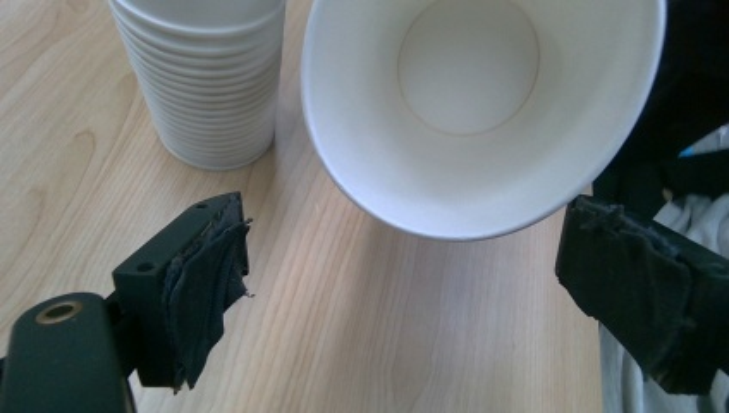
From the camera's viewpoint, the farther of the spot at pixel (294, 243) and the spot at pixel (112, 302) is the spot at pixel (294, 243).
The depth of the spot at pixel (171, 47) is 0.145 meters.
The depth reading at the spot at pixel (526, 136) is 0.129 meters.
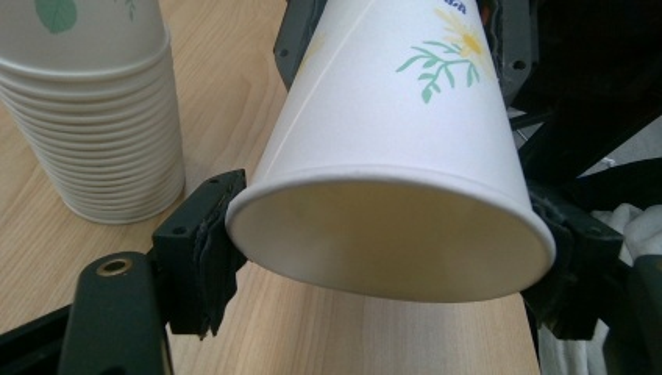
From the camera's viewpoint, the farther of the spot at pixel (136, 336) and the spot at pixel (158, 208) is the spot at pixel (158, 208).
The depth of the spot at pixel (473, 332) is 0.213 meters.
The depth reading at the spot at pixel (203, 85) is 0.298 meters.
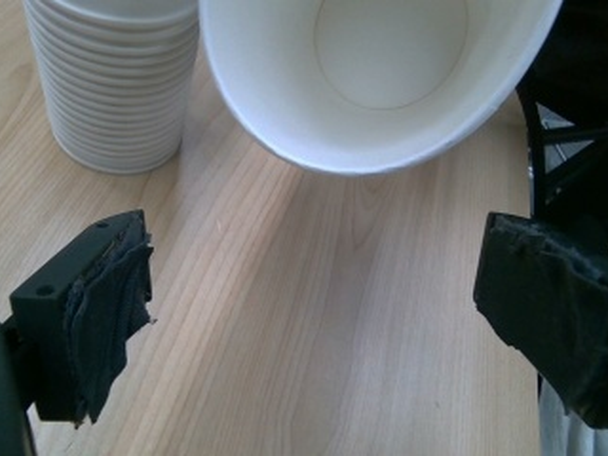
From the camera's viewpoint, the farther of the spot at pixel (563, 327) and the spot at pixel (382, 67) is the spot at pixel (382, 67).
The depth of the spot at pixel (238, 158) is 0.250 meters.
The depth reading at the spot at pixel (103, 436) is 0.158 meters.
